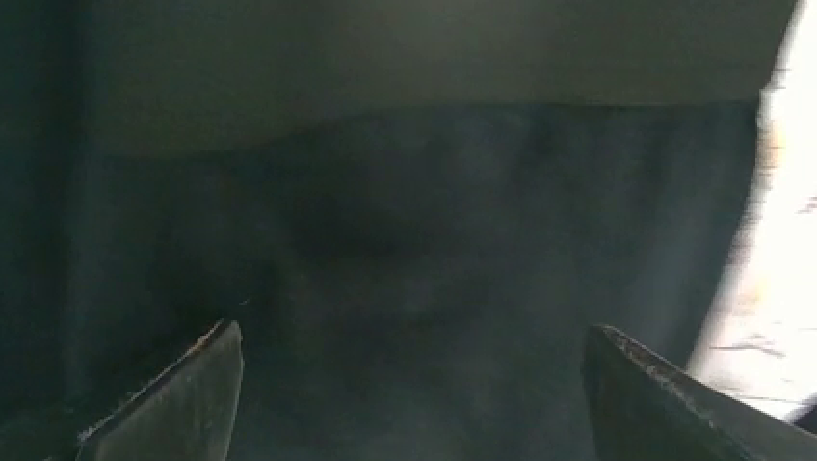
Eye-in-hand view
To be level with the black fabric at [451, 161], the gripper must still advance 3 cm.
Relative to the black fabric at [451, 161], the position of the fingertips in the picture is lower.
